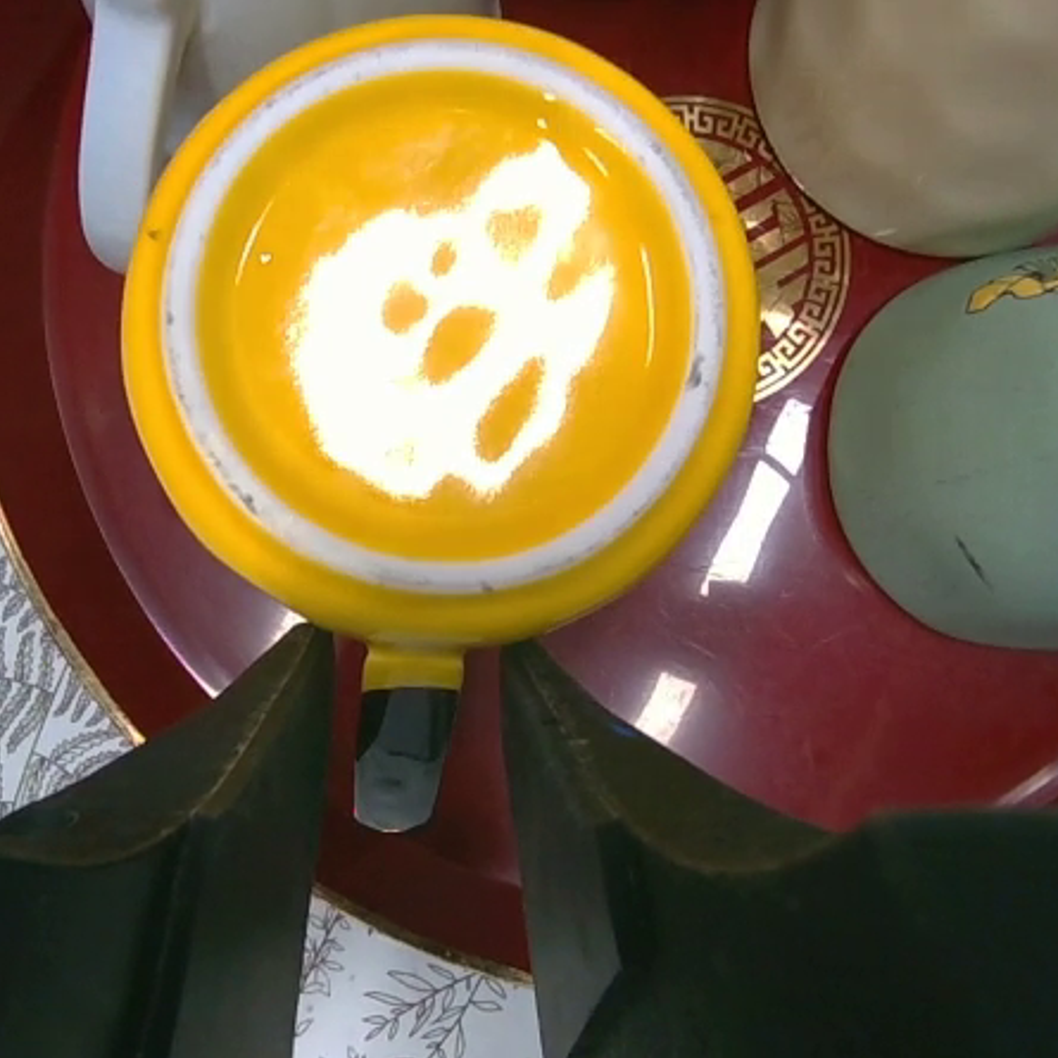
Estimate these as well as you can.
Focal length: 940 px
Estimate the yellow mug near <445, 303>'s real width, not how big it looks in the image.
7.7 centimetres
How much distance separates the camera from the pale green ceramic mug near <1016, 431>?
15.7 centimetres
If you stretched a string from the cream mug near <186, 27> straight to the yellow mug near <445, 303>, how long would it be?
6.7 centimetres
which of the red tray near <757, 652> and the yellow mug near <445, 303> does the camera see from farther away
The red tray
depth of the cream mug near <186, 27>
14.0 centimetres
